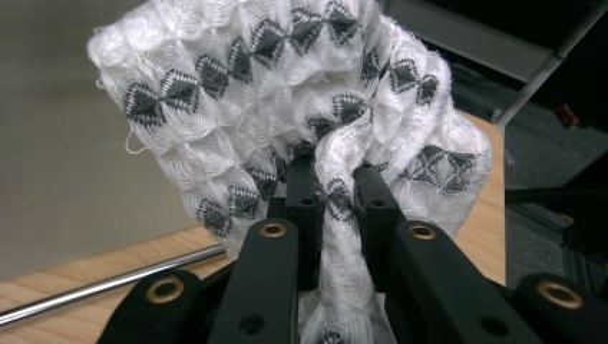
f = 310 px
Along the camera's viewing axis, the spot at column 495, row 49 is 1310 mm out.
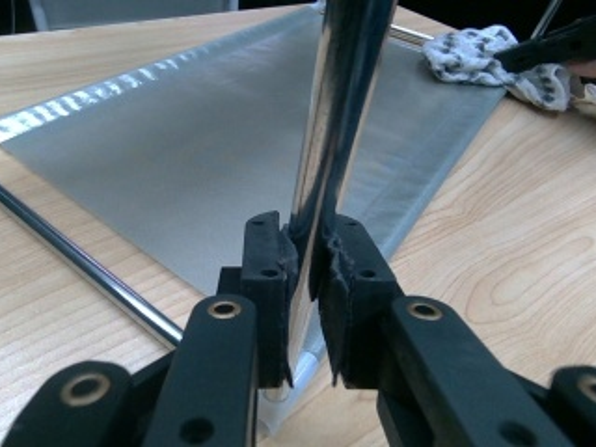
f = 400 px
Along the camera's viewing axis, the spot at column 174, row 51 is 396 mm out.
